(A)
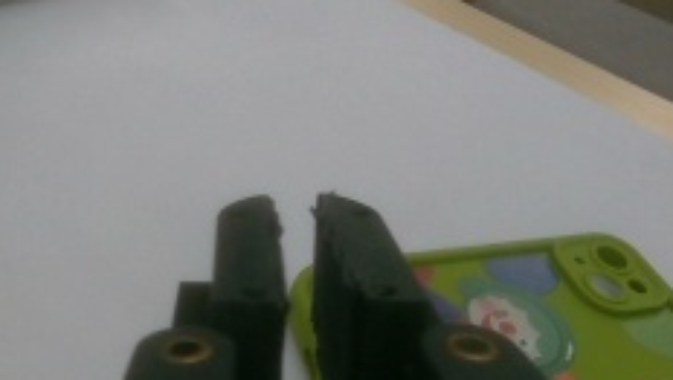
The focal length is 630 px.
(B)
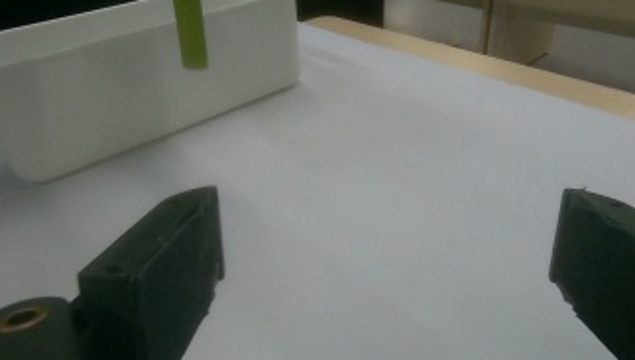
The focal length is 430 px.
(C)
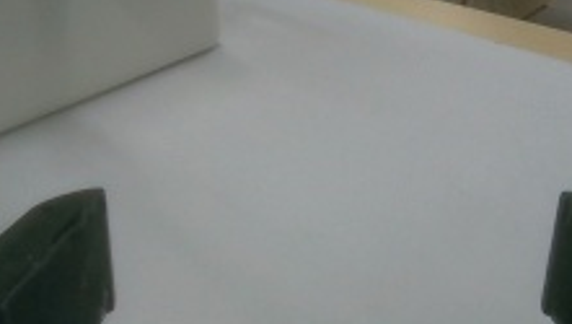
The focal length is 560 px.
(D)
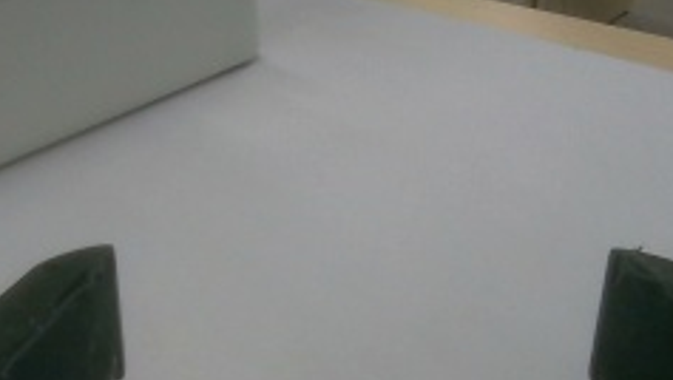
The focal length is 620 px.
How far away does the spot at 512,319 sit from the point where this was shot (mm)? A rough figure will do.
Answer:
238 mm or so.
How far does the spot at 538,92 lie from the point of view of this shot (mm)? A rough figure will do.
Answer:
It's about 381 mm away.
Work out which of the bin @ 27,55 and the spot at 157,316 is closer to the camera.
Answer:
The closer one is the spot at 157,316.
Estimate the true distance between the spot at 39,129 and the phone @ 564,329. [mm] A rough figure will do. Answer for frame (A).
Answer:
approx 234 mm
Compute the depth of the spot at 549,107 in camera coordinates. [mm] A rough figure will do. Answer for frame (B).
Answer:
It's about 371 mm away.
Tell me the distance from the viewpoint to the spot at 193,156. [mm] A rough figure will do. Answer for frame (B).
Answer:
The spot at 193,156 sits about 363 mm away.
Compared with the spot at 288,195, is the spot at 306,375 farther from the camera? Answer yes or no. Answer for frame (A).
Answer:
no
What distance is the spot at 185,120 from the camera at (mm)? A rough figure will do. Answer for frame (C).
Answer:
I'd estimate 366 mm.
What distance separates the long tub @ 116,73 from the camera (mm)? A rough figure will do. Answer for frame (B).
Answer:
Its depth is about 339 mm.
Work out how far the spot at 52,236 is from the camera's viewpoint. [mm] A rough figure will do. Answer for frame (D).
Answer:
Around 297 mm.
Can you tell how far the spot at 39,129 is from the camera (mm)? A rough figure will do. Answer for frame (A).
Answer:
274 mm or so.
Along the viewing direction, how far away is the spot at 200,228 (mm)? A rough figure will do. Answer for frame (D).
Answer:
It's 296 mm away.
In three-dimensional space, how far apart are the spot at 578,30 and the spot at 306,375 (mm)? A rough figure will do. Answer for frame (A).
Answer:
Around 2374 mm.
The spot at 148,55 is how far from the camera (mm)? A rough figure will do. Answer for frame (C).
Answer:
Close to 406 mm.
